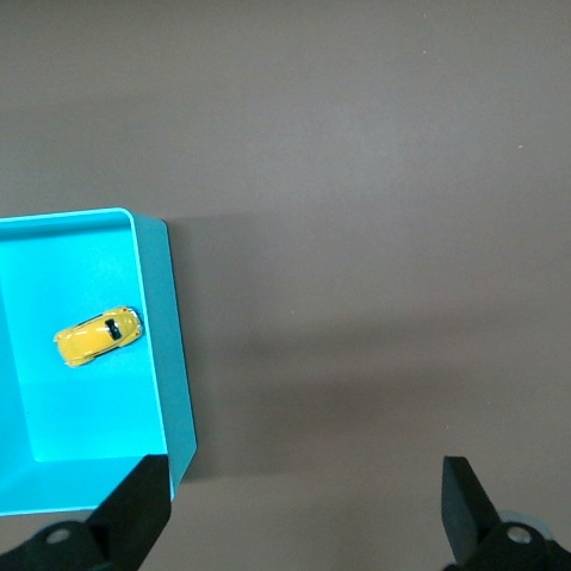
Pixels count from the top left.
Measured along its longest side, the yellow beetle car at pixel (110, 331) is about 4 inches.
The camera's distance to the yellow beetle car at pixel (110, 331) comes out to 21 inches.
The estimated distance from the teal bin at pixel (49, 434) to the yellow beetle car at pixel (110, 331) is 7 inches.
